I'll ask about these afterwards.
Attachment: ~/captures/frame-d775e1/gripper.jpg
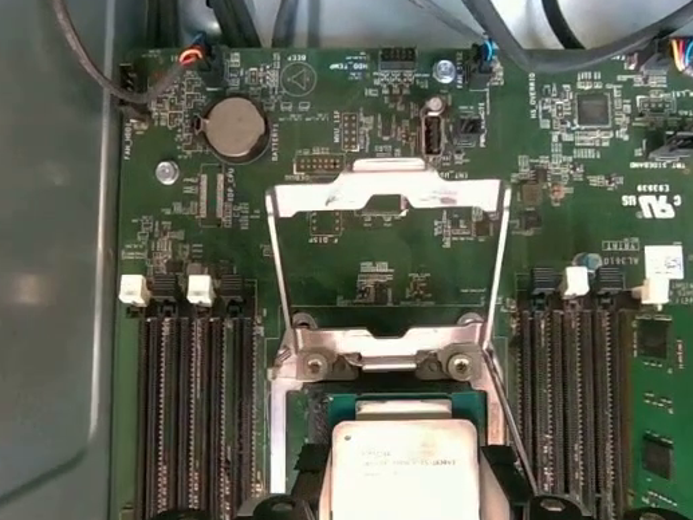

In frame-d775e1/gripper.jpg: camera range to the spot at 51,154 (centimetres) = 15
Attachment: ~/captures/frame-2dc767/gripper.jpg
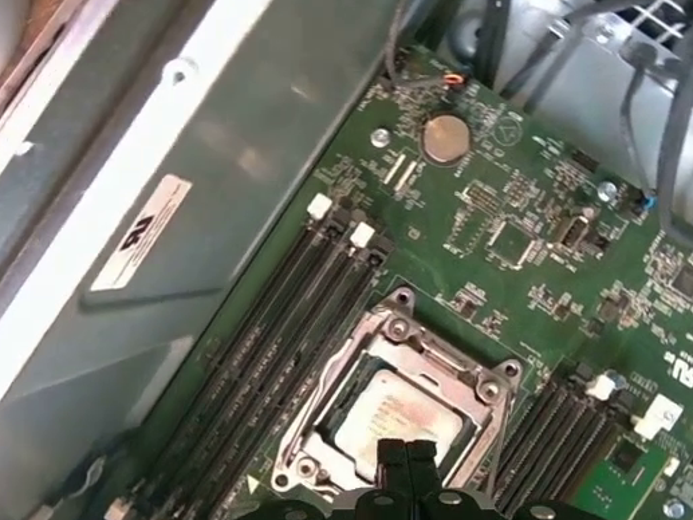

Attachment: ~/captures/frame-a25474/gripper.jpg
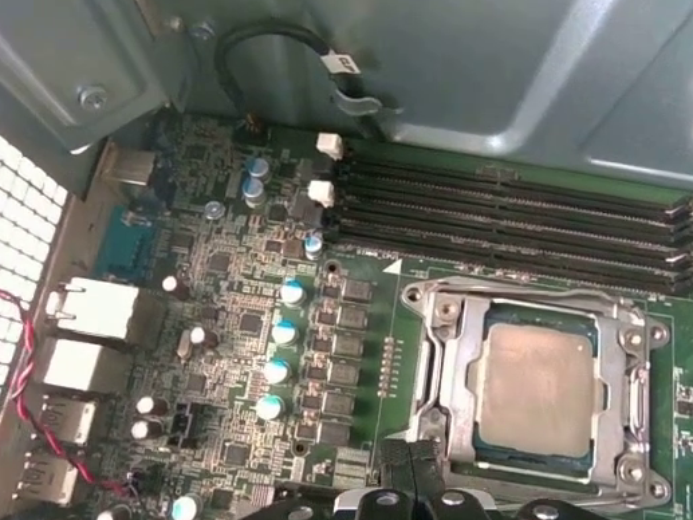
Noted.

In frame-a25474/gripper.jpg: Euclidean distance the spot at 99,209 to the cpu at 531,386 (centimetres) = 16
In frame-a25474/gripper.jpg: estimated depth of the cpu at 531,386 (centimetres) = 18
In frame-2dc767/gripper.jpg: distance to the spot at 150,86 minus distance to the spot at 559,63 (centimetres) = -16
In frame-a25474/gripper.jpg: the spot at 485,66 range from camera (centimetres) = 17
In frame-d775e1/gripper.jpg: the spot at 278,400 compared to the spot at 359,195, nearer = spot at 359,195
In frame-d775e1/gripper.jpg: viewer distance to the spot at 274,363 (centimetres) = 17
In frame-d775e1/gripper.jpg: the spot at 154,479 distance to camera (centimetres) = 17
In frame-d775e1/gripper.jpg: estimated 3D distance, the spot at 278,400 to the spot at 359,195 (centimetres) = 8
